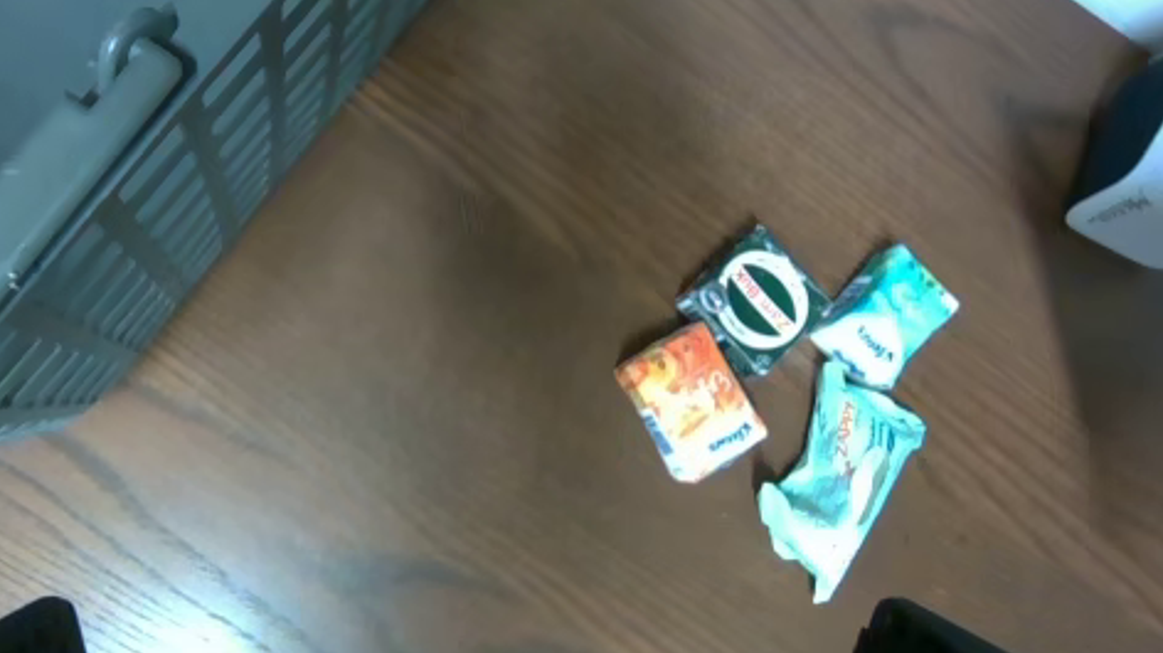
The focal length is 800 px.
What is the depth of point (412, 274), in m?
0.447
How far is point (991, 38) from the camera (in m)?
0.525
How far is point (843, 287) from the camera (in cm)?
48.5
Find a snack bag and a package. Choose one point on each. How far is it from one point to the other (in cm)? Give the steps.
Snack bag: pixel (893, 309), depth ≈ 45.1 cm
Package: pixel (681, 383), depth ≈ 43.0 cm
Gap in the image plane ≈ 13.3 cm
Depth gap = 45.1 − 43.0 = 2.1 cm
Distance = √(gap in the image plane² + depth gap²) = √(13.3² + 2.1²) = 13.5 cm
